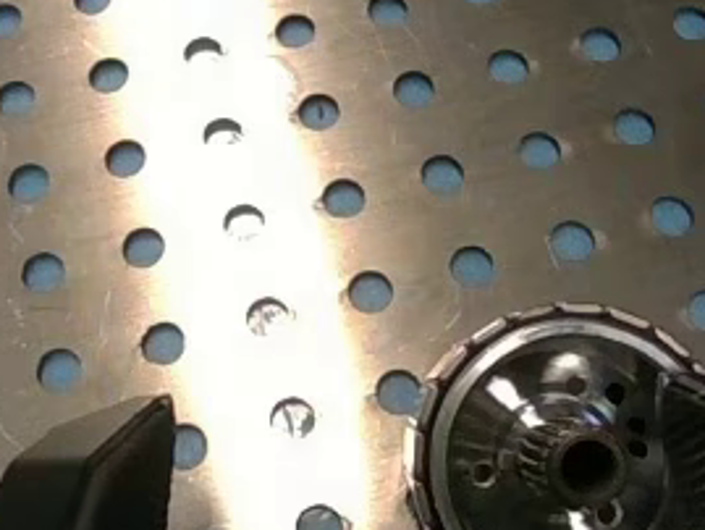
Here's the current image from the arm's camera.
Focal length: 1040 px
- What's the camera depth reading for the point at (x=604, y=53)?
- 6.6 inches
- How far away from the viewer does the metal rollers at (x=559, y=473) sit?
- 4.6 inches
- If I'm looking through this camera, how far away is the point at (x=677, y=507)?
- 4.5 inches
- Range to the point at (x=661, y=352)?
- 4.8 inches
